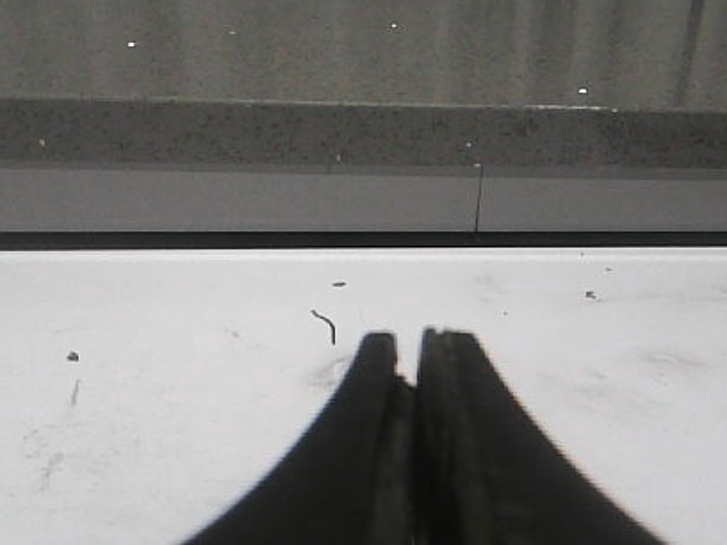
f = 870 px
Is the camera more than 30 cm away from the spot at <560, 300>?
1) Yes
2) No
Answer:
1) Yes
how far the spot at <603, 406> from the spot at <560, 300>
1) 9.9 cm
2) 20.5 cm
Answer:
1) 9.9 cm
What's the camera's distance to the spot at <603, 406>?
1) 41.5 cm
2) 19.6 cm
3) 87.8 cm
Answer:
1) 41.5 cm
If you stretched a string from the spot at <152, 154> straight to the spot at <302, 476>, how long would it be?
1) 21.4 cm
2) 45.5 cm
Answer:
2) 45.5 cm
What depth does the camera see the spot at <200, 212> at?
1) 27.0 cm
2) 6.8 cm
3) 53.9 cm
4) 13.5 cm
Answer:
3) 53.9 cm
